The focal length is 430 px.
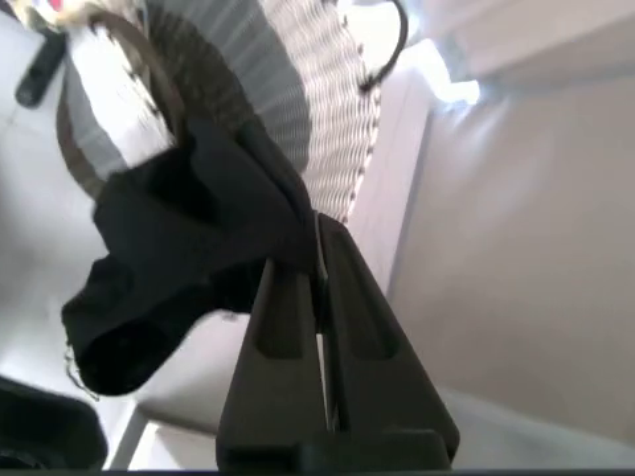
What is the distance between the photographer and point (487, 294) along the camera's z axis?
39.69 inches

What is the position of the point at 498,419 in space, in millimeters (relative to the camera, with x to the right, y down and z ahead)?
(359, 365, 893)

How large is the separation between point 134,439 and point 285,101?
67.0 centimetres

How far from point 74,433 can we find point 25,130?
60.5cm

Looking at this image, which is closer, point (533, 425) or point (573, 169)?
point (533, 425)

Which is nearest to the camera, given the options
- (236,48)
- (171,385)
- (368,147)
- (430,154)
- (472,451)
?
(368,147)

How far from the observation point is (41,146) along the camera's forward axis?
0.706m

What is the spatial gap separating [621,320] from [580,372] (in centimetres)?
11.9

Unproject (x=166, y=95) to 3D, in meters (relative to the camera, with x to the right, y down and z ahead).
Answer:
(-0.125, -0.118, 0.341)

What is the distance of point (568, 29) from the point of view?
1034 millimetres

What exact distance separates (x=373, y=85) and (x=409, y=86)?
767mm

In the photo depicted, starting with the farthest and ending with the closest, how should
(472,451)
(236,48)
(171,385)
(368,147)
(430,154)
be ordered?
(430,154) → (472,451) → (171,385) → (236,48) → (368,147)

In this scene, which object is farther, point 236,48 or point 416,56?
point 416,56

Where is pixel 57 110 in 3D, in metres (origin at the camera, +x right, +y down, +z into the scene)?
(-0.455, -0.224, 0.700)

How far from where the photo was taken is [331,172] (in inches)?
23.63

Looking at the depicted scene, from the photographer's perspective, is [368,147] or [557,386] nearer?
[368,147]

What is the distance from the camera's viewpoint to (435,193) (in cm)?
120.4

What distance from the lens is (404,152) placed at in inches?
48.99

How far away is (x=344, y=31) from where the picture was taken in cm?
54.8

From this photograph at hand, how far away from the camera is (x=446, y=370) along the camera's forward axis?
39.67 inches

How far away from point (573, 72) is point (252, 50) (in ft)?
2.789

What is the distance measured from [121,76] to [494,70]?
111.6 centimetres

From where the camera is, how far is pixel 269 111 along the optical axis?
73.9 cm
